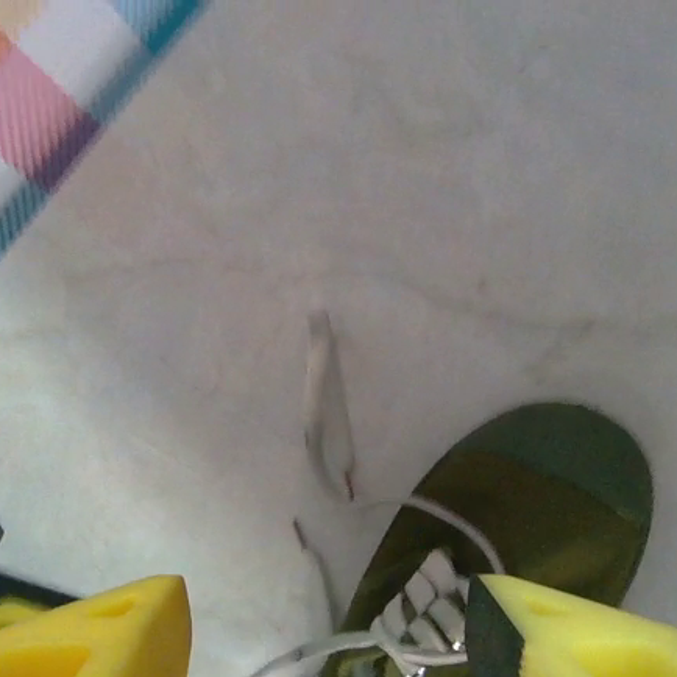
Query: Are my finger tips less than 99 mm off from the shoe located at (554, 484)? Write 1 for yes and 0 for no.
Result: 0
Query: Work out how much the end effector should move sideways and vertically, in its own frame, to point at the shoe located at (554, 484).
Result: 101 mm to the right and 88 mm down
